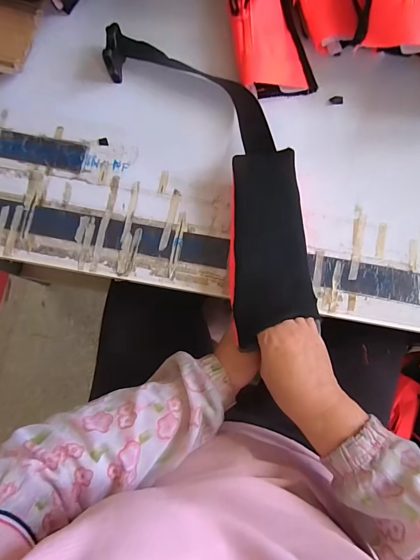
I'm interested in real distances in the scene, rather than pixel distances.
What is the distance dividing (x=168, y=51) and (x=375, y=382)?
21.96 inches

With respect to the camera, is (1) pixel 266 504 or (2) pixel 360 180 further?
(2) pixel 360 180

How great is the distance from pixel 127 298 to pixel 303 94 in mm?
380

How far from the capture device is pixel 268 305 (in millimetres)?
383

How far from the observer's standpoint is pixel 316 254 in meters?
0.436

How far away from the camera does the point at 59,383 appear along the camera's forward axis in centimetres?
118.3

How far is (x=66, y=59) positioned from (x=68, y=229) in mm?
250

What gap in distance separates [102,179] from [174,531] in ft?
1.320

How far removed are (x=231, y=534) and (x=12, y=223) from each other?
0.431 metres

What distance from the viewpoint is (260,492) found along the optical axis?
0.295m

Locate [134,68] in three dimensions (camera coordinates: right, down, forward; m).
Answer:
(-0.105, -0.295, 0.493)

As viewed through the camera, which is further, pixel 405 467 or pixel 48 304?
pixel 48 304

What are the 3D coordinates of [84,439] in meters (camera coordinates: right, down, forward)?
(-0.113, 0.144, 0.315)

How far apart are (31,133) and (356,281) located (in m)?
0.471

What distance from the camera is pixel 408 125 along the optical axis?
457mm

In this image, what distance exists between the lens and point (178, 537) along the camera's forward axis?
0.719 ft

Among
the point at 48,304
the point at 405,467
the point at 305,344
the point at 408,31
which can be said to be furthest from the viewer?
the point at 48,304

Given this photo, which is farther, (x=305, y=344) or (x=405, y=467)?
(x=305, y=344)

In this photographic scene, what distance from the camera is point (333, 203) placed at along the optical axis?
449 millimetres

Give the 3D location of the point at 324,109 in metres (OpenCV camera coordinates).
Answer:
(0.156, -0.230, 0.468)

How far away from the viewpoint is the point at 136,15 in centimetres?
51.7

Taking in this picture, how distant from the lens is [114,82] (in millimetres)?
487

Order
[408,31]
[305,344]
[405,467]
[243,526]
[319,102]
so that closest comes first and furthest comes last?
[243,526] < [405,467] < [305,344] < [408,31] < [319,102]
